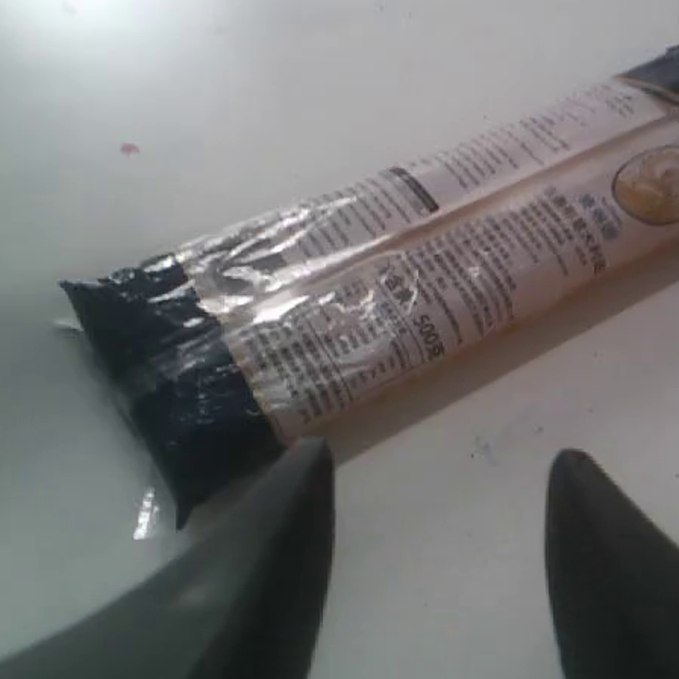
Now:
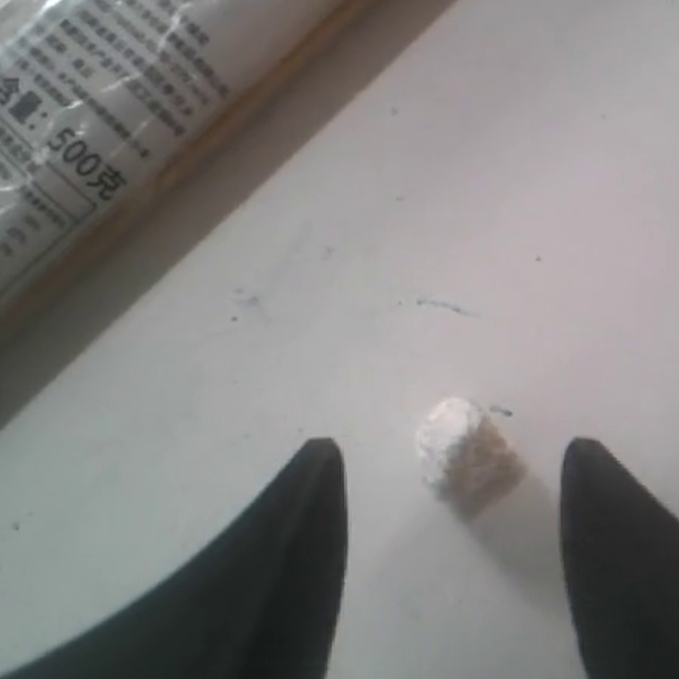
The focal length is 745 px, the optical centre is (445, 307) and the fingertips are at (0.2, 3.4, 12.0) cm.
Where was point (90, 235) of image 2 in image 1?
[412, 378]
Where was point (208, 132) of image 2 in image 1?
[493, 337]
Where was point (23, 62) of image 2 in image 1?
[408, 270]
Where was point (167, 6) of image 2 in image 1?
[497, 263]
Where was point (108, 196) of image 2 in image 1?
[432, 358]
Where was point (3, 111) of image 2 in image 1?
[390, 293]
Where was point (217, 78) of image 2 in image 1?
[512, 309]
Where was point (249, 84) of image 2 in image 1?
[524, 316]
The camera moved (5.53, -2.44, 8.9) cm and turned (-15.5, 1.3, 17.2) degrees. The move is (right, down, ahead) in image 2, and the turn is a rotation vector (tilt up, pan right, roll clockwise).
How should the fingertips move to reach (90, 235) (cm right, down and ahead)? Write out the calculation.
Match in image 1: (412, 378)
Lens distortion: small
Corrected for the turn = (412, 378) rotated by (15.5, -1.3, -17.2) degrees = (387, 187)
Parallax in x = 387 - 90 = 297 px
Pixels from centre = 387 - 445 = -58 px
Depth = (focal length · move right - pixels from centre · move ahead) / parallax = (745 · 5.53 - (-58) · 8.9) / 297 = (4119.85 - (-516.2)) / 297 = 4636.05 / 297 = 15.6 cm
Right of the camera = (x - centre x) · depth / focal length = (90 - 445) · 15.6 / 745 = -7.4 cm
Down from the camera = (y - centre y) · depth / focal length = (235 - 307) · 15.6 / 745 = -1.5 cm
Offset = (right, down, depth) - fingertips = (-7.4, -1.5, 15.6) - (0.2, 3.4, 12.0) = (-7.6, -4.9, 3.6) cm
Between the fingers? no
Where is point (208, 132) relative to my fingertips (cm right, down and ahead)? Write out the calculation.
Match in image 1: (493, 337)
Lens distortion: small
Corrected for the turn = (493, 337) rotated by (15.5, -1.3, -17.2) degrees = (453, 122)
Parallax in x = 453 - 208 = 245 px
Pixels from centre = 453 - 445 = 8 px
Depth = (focal length · move right - pixels from centre · move ahead) / parallax = (745 · 5.53 - 8 · 8.9) / 245 = (4119.85 - 71.2) / 245 = 4048.65 / 245 = 16.5 cm
Right of the camera = (x - centre x) · depth / focal length = (208 - 445) · 16.5 / 745 = -5.2 cm
Down from the camera = (y - centre y) · depth / focal length = (132 - 307) · 16.5 / 745 = -3.9 cm
Offset = (right, down, depth) - fingertips = (-5.2, -3.9, 16.5) - (0.2, 3.4, 12.0) = (-5.4, -7.3, 4.5) cm
Between the fingers? no
